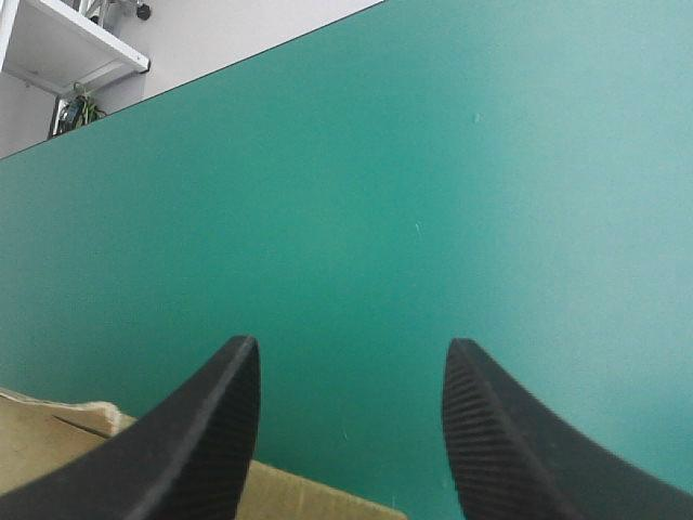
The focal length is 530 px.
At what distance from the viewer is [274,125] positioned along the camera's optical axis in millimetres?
518

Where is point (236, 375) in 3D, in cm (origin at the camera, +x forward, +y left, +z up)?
(9.9, 2.0, -2.6)

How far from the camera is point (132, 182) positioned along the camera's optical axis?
2.064 feet

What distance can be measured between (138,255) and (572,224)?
441 mm

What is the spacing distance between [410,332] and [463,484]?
0.881ft

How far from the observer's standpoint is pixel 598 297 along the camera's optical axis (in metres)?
0.312

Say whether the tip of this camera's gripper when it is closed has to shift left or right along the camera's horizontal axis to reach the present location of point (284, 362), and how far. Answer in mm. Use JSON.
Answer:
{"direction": "left", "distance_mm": 50}

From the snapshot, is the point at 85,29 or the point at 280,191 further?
the point at 85,29

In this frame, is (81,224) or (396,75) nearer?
(396,75)

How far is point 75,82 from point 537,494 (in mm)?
2814

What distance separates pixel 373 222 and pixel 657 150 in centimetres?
19.5

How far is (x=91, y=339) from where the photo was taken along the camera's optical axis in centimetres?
58.2

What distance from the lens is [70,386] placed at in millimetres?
576

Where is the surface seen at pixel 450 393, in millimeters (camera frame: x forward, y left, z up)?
(114, -22, -34)

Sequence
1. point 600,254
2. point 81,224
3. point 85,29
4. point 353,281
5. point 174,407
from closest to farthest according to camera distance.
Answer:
point 174,407 < point 600,254 < point 353,281 < point 81,224 < point 85,29

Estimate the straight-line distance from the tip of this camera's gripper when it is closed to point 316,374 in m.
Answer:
0.294

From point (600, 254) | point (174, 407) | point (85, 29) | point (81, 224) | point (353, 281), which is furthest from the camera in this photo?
point (85, 29)

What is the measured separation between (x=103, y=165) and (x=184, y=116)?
5.84 inches

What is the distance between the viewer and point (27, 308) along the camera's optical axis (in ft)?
2.224

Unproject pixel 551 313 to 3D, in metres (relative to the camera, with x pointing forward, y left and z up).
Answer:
(0.324, -0.124, -0.047)

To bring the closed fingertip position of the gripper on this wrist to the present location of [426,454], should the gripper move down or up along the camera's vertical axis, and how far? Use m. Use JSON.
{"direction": "down", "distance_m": 0.107}

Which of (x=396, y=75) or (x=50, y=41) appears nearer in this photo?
(x=396, y=75)

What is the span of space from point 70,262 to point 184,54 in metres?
1.503

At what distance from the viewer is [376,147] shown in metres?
0.438

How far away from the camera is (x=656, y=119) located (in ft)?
1.062

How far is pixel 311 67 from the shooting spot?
51.2cm

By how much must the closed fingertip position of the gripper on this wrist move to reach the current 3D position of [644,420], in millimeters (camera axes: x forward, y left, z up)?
(161, -155, -65)
